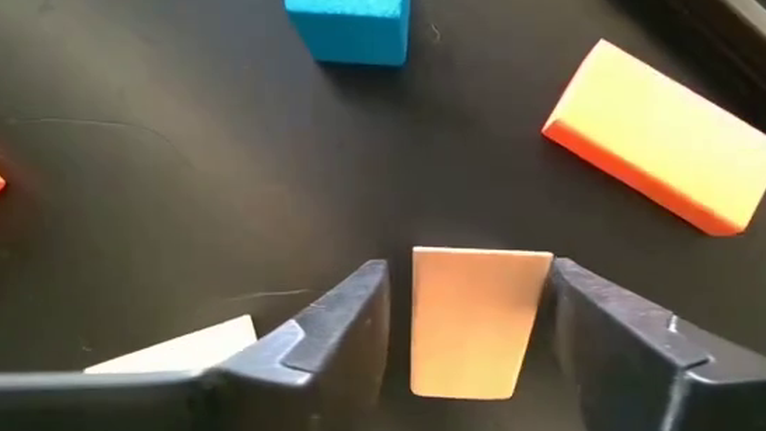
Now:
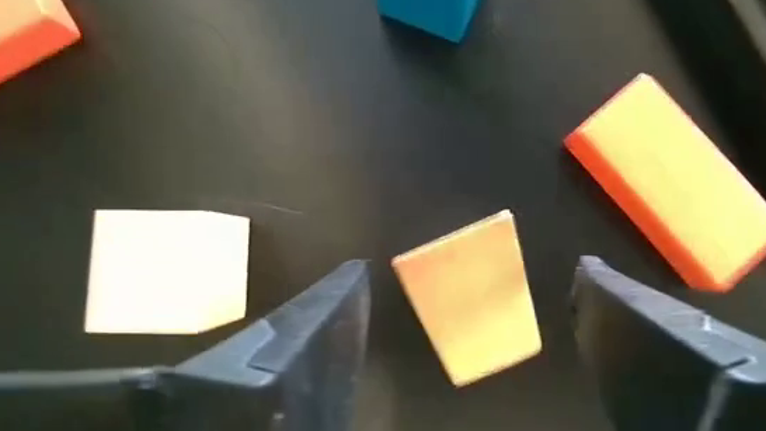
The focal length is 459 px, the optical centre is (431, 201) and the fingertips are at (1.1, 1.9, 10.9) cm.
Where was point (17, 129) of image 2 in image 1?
out of view
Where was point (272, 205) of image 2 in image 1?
[267, 291]
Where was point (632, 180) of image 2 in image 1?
[618, 149]
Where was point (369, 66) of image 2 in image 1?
[320, 116]
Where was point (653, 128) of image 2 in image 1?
[625, 92]
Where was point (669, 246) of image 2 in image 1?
[674, 200]
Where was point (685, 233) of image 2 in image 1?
[686, 186]
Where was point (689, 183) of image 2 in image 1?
[676, 135]
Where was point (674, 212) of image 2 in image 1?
[669, 169]
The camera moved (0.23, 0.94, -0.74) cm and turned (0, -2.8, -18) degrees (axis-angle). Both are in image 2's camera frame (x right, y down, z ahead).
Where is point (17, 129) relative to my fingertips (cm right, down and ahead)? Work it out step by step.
Match in image 1: out of view, so can't triangulate
Depth by eye ≈ 14.1 cm
Right of the camera ≈ -12.9 cm
Down from the camera ≈ -2.2 cm
From the fingertips = (right, down, depth) − fingertips = (-12.9, -2.2, 14.1) − (1.1, 1.9, 10.9) = (-14.0, -4.1, 3.2) cm
Would closing now pinch that exact spot? no
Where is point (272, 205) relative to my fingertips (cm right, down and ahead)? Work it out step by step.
Match in image 1: (267, 291)
Lens distortion: small
Corrected for the turn = (267, 291) rotated by (0, 2.8, 18) degrees = (272, 239)
Shift in y = 239 − 205 = 34 px
Pixels from centre = 239 − 201 = 38 px
Depth = (focal length × move down − pixels from centre × move ahead) / shift = (459 × 0.94 − 38 × (-0.74)) / 34 = (431.46 − (-28.12)) / 34 = 459.58 / 34 = 13.5 cm
Right of the camera = (x − centre x) × depth / focal length = (272 − 431) × 13.5 / 459 = -4.7 cm
Down from the camera = (y − centre y) × depth / focal length = (205 − 201) × 13.5 / 459 = 0.1 cm
From the fingertips = (right, down, depth) − fingertips = (-4.7, 0.1, 13.5) − (1.1, 1.9, 10.9) = (-5.8, -1.8, 2.6) cm
Would closing now pinch that exact spot? no
